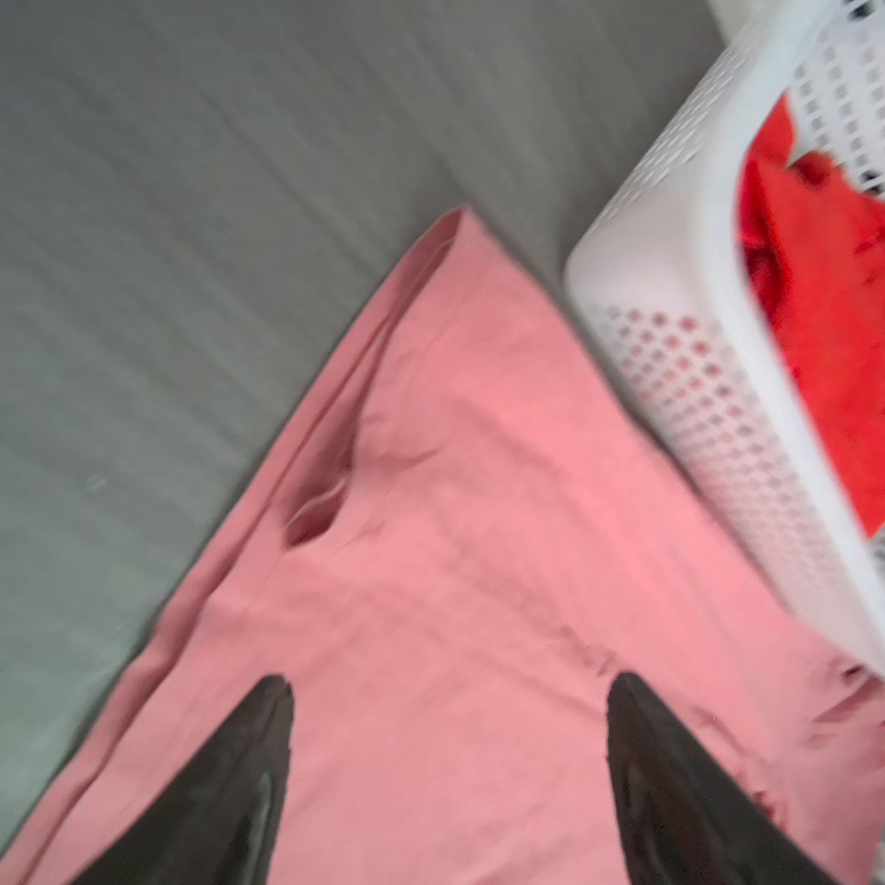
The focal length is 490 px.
For the white basket at 676,307 to get to the salmon-pink t-shirt at 448,498, it must be dragged across the image to the left.
For the salmon-pink t-shirt at 448,498 versus the white basket at 676,307 in the camera frame, the vertical direction is down.
